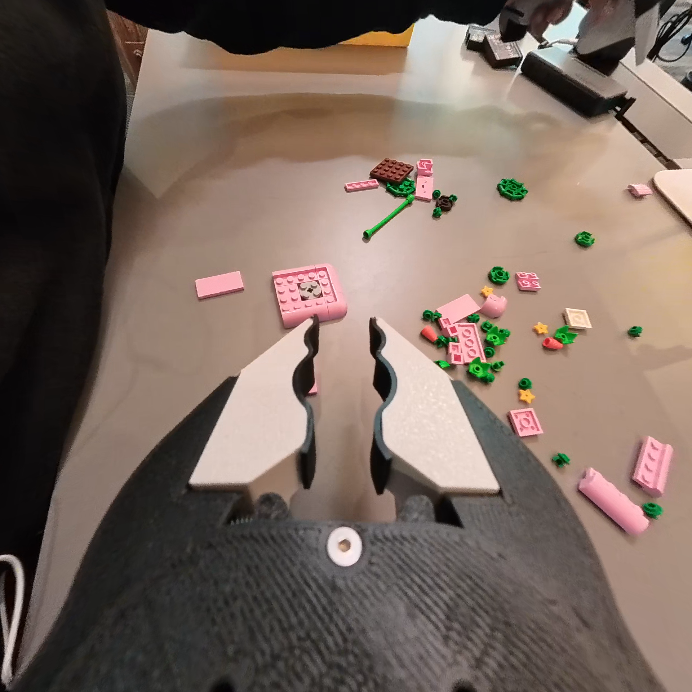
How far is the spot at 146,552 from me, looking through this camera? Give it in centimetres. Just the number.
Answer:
5.2
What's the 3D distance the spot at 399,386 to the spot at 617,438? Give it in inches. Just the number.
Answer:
7.6
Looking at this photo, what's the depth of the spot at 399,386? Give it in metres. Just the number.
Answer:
0.091
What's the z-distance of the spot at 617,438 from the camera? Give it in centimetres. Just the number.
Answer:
18.9
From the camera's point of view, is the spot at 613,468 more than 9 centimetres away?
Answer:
yes
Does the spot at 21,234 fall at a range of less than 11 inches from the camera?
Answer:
yes
